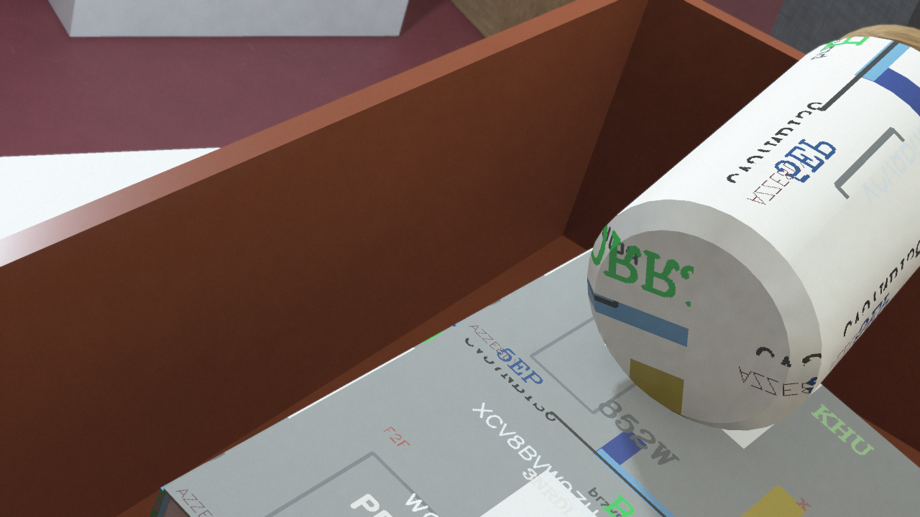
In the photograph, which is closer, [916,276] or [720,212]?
[720,212]

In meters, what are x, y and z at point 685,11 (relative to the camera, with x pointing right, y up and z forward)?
(0.085, 0.093, 0.597)

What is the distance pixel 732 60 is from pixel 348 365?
0.18 m

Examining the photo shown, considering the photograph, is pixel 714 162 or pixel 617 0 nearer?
pixel 714 162

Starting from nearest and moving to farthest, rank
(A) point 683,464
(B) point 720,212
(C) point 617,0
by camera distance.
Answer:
(B) point 720,212
(A) point 683,464
(C) point 617,0

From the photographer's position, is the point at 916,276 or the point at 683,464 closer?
the point at 683,464

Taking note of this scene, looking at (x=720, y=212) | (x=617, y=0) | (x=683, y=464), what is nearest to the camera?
(x=720, y=212)

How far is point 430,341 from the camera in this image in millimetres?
436

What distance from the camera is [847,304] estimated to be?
0.42 meters

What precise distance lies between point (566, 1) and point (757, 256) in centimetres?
225.0

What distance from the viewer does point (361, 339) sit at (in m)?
0.55

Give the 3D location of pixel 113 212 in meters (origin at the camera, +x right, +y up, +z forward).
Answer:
(-0.084, 0.011, 0.387)

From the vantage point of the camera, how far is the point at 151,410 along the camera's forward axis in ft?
1.48

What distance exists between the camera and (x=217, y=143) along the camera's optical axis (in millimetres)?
2114

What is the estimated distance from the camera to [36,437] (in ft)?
1.34

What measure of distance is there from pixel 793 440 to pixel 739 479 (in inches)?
1.15

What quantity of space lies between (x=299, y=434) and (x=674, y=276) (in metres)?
0.11

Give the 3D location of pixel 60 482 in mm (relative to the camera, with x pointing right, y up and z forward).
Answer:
(-108, -60, 430)

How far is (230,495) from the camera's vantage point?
0.37m

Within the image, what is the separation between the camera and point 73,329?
0.40 m

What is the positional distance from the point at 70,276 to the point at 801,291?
0.595ft

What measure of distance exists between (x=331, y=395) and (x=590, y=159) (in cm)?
26.1

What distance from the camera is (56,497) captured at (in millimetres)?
432
